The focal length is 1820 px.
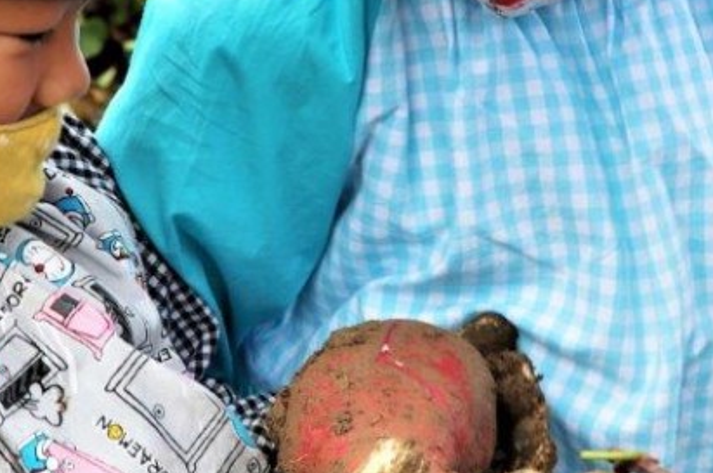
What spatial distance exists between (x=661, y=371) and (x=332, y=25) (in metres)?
0.48

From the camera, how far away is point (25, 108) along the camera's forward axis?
1578mm

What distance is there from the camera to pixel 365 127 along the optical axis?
1.86m

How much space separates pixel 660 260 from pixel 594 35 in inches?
9.5

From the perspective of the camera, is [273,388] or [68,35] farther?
[273,388]

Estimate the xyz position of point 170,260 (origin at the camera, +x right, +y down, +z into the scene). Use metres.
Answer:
(-0.19, 0.03, 1.88)

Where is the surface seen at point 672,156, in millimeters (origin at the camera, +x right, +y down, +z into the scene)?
(321, -81, 1851)

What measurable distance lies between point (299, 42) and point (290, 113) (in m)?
0.08

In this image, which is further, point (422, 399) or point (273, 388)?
point (273, 388)

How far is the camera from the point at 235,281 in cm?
194

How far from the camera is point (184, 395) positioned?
172cm

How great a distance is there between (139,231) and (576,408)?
1.60ft

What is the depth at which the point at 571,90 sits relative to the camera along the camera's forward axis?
1.85 m

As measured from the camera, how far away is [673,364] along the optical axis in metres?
1.85

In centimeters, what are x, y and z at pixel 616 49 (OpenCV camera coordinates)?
(27, -19, 185)

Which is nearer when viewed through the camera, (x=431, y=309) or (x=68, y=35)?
(x=68, y=35)

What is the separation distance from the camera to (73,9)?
157 cm

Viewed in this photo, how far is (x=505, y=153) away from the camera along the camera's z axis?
1.85 meters

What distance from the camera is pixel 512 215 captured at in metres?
1.87

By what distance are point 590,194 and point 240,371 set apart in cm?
46

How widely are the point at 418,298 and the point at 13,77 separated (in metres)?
0.54
